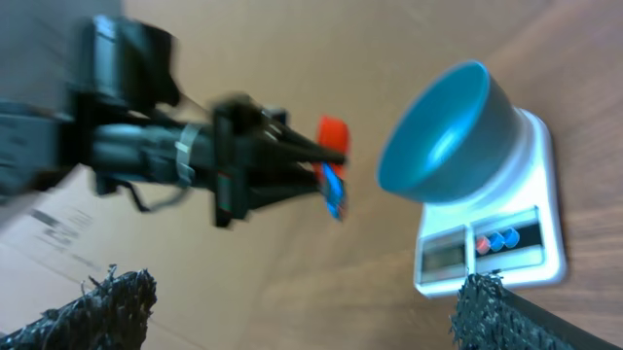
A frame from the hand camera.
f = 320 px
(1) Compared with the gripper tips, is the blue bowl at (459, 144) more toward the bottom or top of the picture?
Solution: top
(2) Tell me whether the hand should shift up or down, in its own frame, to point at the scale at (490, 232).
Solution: down
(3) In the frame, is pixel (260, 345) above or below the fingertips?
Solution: below
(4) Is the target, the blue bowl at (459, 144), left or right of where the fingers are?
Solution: right
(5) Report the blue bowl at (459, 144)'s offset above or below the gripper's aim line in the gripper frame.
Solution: down: 21 millimeters
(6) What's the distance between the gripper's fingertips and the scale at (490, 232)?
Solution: about 257 millimeters
